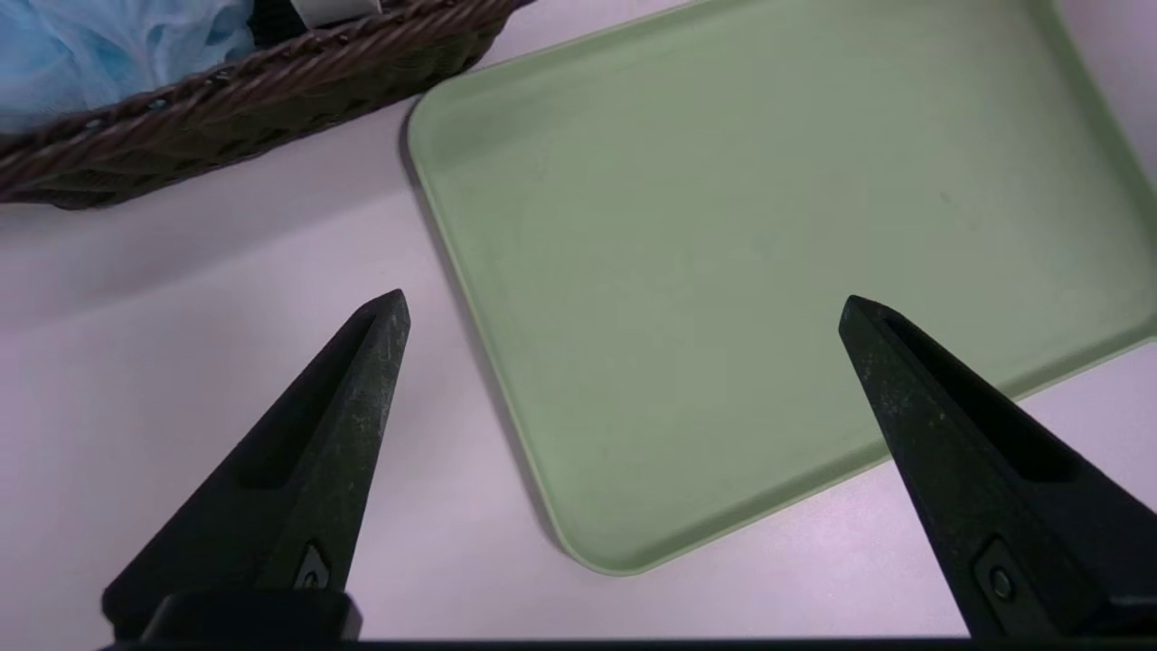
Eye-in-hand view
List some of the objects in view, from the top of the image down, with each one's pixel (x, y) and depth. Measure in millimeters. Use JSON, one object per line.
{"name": "brown wicker basket", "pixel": [315, 81], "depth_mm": 220}
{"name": "green rectangular tray", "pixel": [657, 232], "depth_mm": 314}

